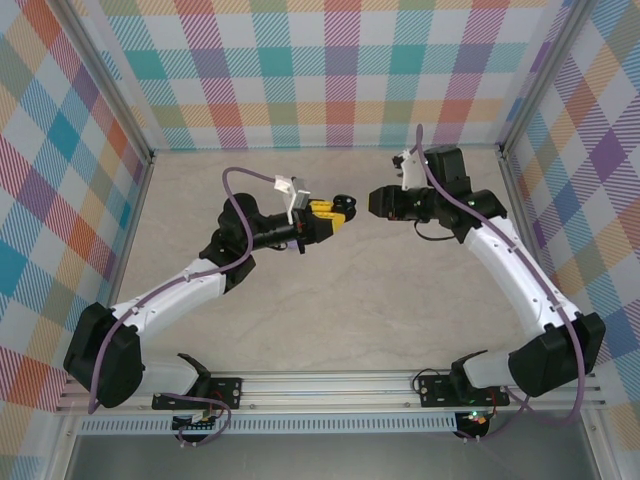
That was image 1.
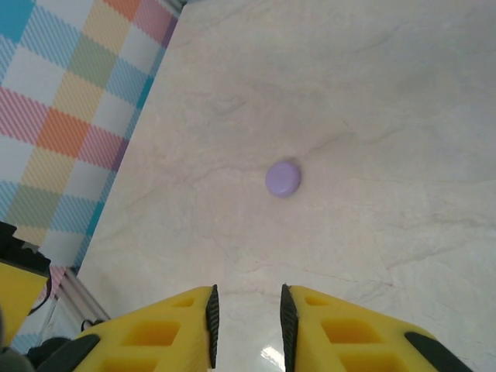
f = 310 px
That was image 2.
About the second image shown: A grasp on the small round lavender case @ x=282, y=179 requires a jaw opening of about 4.8 cm.
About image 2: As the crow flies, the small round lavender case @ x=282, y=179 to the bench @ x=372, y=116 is 13.7 cm.
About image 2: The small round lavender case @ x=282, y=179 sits 40.9 cm from the camera.
